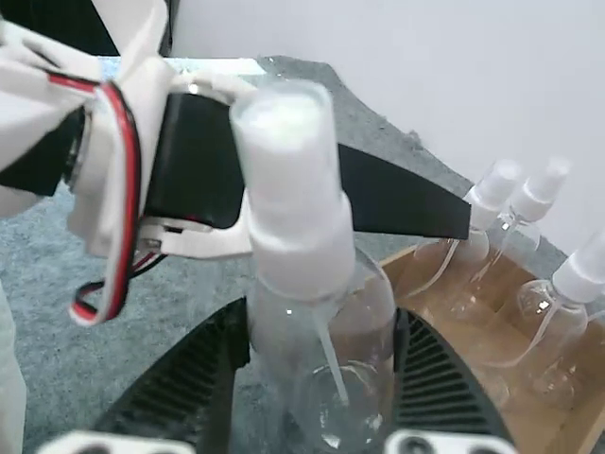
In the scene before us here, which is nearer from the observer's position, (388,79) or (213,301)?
(213,301)

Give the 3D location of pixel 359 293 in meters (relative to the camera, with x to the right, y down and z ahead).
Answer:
(0.013, 0.017, 0.112)

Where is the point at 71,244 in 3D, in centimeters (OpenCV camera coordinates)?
(-17.7, 1.2, 31.6)

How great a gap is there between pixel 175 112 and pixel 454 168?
0.495 m

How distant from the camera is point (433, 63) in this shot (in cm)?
55.9

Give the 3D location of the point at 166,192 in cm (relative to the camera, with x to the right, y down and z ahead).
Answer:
(-4.0, -1.0, 11.8)

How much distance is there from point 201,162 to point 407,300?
10.86 inches

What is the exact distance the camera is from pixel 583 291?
0.241 meters

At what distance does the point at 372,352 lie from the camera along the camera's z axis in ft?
0.390

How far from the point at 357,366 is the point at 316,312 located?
25 millimetres

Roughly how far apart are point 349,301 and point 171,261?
0.246 meters

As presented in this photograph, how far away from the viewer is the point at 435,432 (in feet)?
0.253

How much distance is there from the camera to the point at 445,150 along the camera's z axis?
0.563 m

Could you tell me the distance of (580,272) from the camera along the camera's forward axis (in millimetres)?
238

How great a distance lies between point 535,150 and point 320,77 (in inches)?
14.10

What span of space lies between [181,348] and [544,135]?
474 millimetres

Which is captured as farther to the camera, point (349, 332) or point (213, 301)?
point (213, 301)

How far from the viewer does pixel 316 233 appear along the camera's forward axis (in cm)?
8.5

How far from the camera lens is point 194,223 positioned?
0.123 metres

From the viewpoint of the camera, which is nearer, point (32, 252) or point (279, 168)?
point (279, 168)

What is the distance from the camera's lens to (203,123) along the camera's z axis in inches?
4.83

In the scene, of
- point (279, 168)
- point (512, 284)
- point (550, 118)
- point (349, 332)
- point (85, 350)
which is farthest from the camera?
point (550, 118)

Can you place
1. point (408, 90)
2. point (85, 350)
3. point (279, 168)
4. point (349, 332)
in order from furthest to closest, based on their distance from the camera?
point (408, 90), point (85, 350), point (349, 332), point (279, 168)
